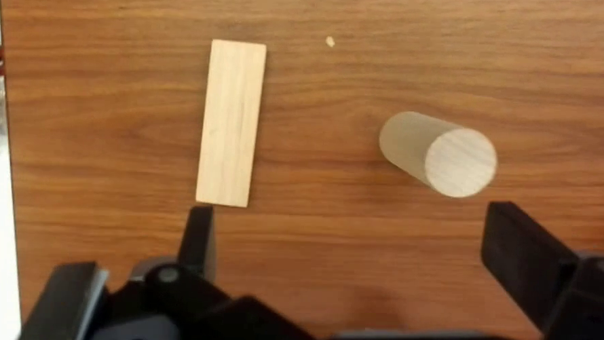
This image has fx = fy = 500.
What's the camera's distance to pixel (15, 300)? ~41.6 in.
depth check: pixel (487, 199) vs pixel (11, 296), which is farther Pixel (11, 296).
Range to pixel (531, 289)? ~5.5 in.
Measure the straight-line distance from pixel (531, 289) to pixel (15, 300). ~46.4 in.
